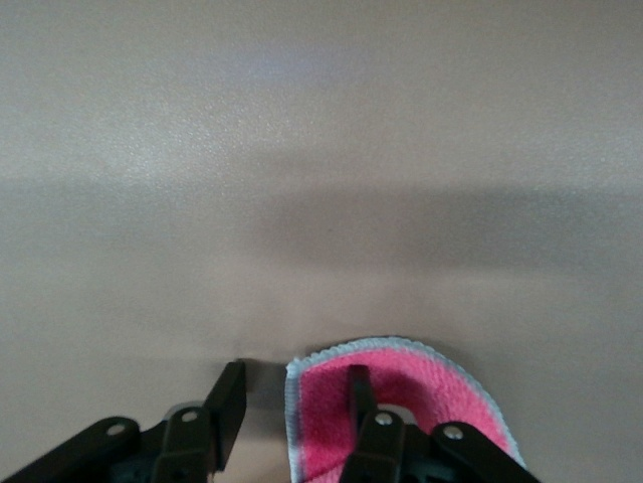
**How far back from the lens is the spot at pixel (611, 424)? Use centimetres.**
Roughly 15.0 cm.

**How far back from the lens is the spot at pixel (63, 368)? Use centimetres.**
Roughly 16.1 cm.

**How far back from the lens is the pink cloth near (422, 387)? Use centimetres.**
Roughly 14.6 cm.

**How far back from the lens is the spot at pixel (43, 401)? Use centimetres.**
Roughly 16.4 cm.

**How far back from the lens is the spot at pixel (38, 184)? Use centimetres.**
Roughly 15.0 cm.

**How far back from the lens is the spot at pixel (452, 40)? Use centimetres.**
Roughly 13.3 cm.

